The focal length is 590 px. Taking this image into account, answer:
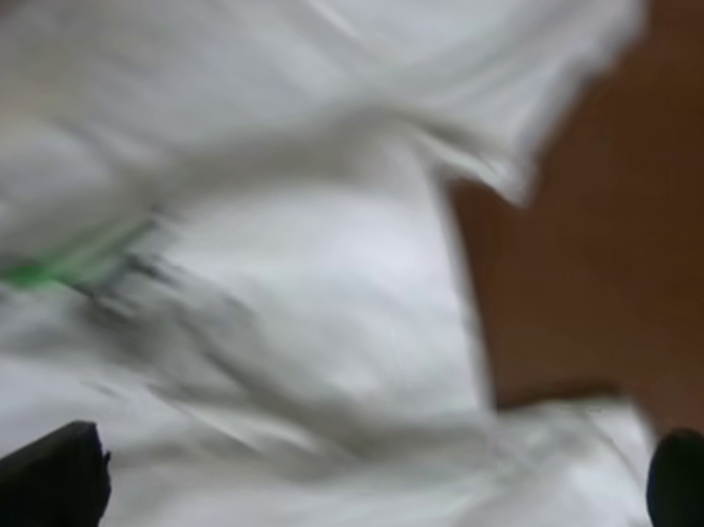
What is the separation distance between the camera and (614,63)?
1.157ft

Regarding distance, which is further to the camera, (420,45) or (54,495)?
(420,45)

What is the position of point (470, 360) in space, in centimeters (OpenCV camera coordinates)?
(6.6, 5.4, 32.5)

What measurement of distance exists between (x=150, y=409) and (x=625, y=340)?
0.266 meters

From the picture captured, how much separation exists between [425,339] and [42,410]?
20.9 centimetres

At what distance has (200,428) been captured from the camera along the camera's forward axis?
31.8 centimetres

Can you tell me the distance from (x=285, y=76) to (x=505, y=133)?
5.37 inches

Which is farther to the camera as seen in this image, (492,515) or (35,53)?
(35,53)

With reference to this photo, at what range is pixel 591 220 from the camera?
33.8 cm

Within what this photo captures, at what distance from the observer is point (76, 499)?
0.090 m

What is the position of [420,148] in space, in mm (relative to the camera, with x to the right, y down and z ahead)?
(41, -68, 343)

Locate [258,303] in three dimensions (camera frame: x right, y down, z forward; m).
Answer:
(-0.052, 0.022, 0.329)

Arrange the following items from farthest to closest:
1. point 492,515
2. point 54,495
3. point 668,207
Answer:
point 668,207
point 492,515
point 54,495

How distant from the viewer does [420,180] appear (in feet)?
1.116

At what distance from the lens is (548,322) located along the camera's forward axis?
12.94 inches

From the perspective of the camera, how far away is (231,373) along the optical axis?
0.323 metres

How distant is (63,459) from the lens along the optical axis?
8.6 centimetres

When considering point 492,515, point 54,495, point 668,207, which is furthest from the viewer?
point 668,207

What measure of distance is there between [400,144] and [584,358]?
0.162 metres

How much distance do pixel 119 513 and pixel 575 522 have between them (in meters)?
0.240

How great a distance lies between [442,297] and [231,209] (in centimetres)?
13.0

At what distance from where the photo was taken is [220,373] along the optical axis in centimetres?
32.3

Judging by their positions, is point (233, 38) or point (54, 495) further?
point (233, 38)
